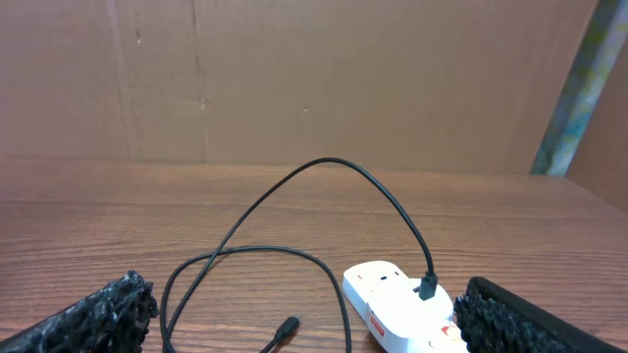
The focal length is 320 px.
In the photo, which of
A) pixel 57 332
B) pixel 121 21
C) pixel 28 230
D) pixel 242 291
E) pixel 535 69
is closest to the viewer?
pixel 57 332

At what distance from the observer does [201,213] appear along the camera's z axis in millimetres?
464

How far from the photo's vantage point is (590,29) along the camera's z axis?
546 mm

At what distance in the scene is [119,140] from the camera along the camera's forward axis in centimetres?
61.2

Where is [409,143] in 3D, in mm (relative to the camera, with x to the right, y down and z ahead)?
(192, -62, 621)

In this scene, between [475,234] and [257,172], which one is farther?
[257,172]

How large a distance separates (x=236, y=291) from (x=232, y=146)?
0.346 meters

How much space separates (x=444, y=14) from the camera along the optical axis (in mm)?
532

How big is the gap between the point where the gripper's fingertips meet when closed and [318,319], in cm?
23.6

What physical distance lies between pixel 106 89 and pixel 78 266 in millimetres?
356

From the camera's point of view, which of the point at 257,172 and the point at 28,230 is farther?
the point at 257,172

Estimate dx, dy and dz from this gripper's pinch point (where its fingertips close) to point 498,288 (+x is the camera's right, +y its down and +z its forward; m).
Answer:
(0.049, -0.006, -0.013)

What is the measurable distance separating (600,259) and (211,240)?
50.5cm

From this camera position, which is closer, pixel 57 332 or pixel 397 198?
pixel 57 332

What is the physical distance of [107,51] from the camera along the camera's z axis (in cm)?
54.8

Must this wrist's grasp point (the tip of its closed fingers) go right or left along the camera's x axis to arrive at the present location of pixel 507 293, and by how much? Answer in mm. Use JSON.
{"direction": "right", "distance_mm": 49}

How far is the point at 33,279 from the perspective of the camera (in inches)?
13.14

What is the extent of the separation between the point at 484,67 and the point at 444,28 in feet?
0.340

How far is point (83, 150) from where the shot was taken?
0.618 m

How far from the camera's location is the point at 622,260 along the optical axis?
411mm

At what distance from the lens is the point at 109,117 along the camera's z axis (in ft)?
1.948

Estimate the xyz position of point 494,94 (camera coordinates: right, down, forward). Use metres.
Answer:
(0.339, -0.150, 0.586)

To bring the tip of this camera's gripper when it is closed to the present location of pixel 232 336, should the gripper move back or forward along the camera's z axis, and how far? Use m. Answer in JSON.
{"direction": "forward", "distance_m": 0.190}

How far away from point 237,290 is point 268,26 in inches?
16.70

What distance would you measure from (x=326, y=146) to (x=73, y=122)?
1.582 feet

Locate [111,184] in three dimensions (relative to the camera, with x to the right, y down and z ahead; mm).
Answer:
(-335, 16, 530)

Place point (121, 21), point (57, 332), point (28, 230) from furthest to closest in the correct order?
point (121, 21), point (28, 230), point (57, 332)
